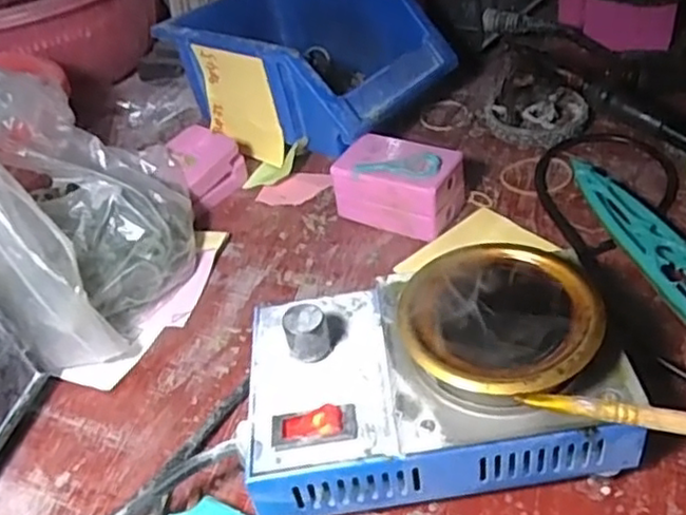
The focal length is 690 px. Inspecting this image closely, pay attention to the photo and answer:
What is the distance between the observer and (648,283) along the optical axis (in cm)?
34.9

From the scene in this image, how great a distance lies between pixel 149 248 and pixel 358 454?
0.180 m

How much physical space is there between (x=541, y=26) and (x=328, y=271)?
0.287m

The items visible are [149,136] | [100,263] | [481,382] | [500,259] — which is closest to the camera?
[481,382]

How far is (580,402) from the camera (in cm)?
18.0

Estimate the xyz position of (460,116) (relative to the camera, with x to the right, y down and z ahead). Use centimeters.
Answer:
(8.6, -10.3, 50.1)

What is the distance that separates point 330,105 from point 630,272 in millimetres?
198

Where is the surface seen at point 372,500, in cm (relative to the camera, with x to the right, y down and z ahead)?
(1.1, 9.3, 27.1)

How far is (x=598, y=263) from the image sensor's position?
371 millimetres

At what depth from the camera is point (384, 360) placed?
11.32 inches

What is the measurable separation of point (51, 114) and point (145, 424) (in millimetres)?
194

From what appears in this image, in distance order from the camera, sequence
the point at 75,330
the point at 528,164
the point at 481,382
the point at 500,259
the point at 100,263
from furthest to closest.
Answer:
the point at 528,164 > the point at 100,263 > the point at 75,330 > the point at 500,259 > the point at 481,382

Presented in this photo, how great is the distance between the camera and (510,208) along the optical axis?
41.6 cm

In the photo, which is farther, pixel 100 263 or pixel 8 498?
pixel 100 263

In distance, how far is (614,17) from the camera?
54.2 centimetres

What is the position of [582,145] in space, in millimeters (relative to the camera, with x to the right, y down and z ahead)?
(160, -75, 454)

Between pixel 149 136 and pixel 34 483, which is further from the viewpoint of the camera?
pixel 149 136

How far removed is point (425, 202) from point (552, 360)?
153 millimetres

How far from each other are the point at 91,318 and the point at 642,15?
0.459 metres

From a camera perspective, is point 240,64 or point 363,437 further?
point 240,64

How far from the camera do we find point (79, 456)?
0.328 metres

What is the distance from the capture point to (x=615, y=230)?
374mm

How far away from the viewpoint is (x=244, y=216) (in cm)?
44.6
